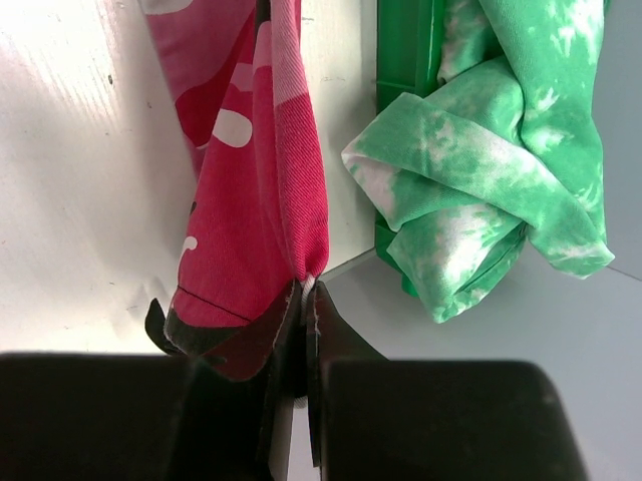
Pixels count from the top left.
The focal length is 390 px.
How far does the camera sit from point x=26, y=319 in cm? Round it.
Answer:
22
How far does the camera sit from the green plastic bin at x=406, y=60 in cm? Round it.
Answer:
27
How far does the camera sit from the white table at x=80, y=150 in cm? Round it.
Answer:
20
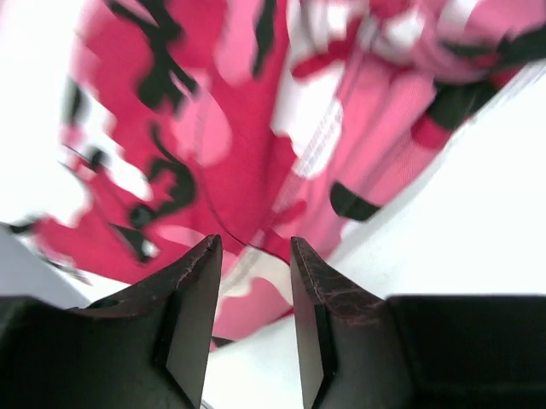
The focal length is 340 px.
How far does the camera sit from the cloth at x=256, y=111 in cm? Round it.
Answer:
21
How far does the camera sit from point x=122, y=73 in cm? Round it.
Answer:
25
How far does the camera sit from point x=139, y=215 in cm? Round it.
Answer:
28
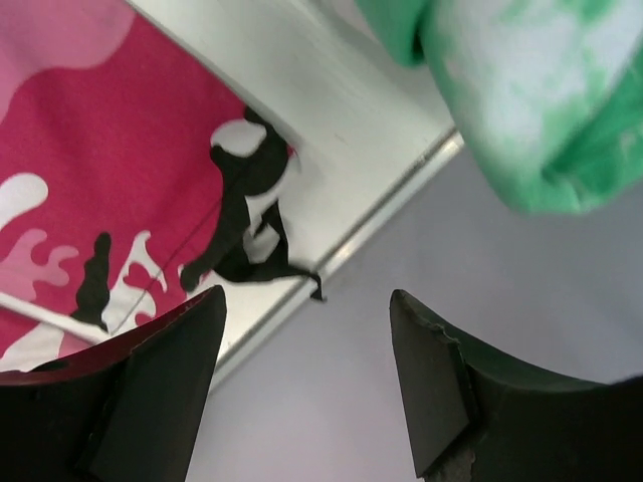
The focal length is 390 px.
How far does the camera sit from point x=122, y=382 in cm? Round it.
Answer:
7
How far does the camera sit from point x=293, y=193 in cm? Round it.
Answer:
25
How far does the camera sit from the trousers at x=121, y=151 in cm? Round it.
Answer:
21
